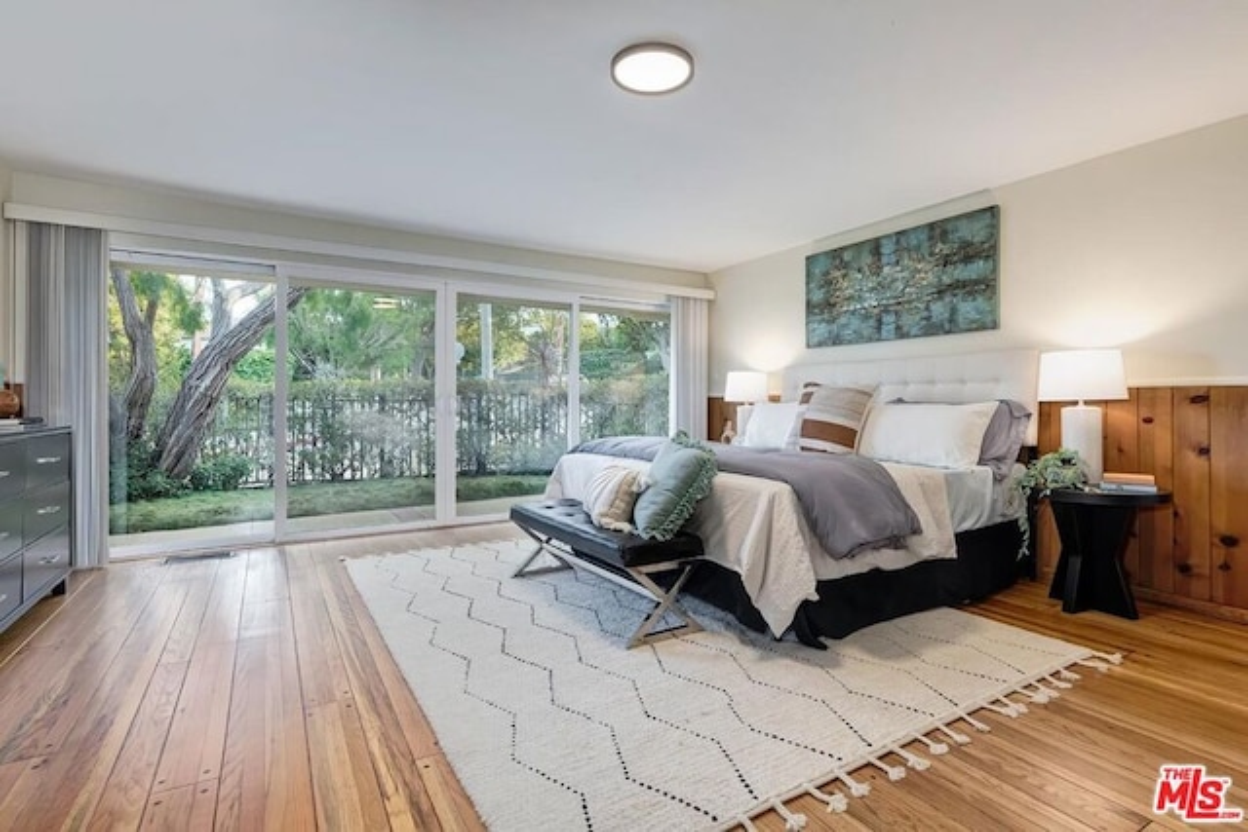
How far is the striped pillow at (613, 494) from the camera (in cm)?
269.8
